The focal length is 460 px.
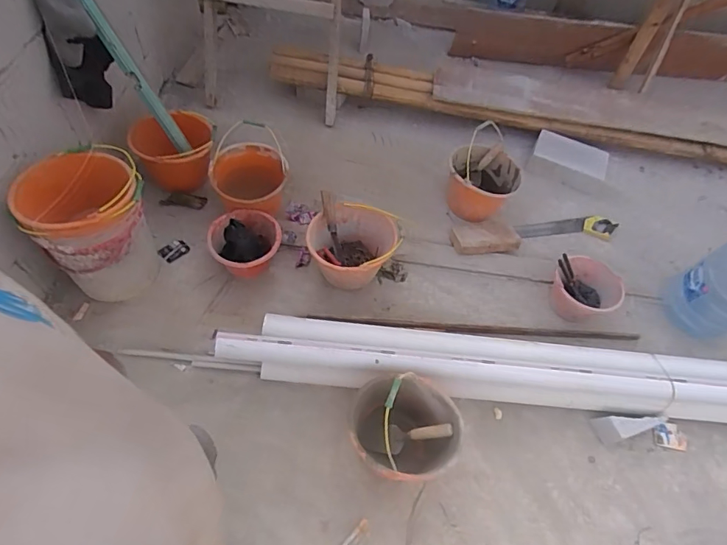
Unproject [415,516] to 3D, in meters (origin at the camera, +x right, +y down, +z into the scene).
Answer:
(0.158, 0.739, 1.396)

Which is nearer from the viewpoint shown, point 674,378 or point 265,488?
point 265,488

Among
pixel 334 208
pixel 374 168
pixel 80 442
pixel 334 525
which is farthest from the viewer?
pixel 374 168

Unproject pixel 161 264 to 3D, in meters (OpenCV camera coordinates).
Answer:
(-0.831, -0.032, 1.898)

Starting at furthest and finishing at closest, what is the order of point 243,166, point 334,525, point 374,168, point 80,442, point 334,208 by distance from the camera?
point 374,168, point 243,166, point 334,208, point 334,525, point 80,442

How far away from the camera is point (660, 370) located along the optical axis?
1.572 meters

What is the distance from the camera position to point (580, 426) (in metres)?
1.631

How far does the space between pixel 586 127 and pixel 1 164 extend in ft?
8.751

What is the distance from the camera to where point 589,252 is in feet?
7.093

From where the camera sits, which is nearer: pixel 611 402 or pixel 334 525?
pixel 334 525

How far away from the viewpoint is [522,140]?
2.527m

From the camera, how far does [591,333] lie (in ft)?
6.059

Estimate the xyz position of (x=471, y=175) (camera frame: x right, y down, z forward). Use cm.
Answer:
(52.7, -47.6, 226.2)

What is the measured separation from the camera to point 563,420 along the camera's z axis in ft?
5.413

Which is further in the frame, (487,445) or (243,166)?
(243,166)

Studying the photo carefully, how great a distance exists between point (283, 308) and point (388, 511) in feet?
2.734

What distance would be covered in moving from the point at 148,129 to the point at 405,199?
120.0 cm

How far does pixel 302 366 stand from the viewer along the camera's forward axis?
1.517 m

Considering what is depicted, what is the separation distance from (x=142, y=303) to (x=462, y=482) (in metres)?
1.293

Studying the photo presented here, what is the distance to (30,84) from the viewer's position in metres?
1.554

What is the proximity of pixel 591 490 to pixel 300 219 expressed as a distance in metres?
1.571

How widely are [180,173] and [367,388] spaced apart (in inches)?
51.45

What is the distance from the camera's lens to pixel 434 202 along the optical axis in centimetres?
219.3
